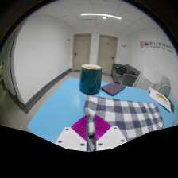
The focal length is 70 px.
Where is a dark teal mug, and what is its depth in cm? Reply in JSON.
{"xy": [90, 78], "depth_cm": 28.3}
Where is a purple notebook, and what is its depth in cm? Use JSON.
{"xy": [114, 88], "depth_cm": 36.0}
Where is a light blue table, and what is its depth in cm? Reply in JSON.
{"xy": [60, 103], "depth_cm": 24.5}
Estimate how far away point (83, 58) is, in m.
3.47
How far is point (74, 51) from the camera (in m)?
3.34
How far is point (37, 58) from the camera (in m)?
1.34
